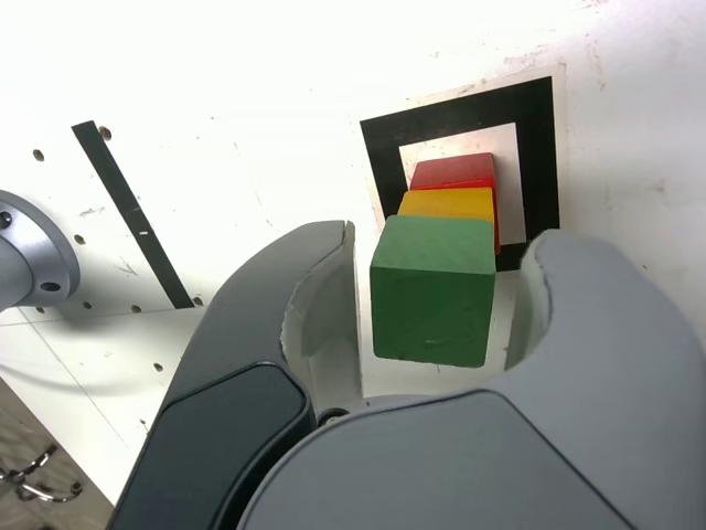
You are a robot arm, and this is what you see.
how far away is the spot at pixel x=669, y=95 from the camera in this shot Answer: 19.8 centimetres
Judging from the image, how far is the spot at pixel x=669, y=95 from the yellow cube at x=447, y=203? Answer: 11.9 centimetres
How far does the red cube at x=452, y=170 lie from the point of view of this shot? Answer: 21.9 centimetres
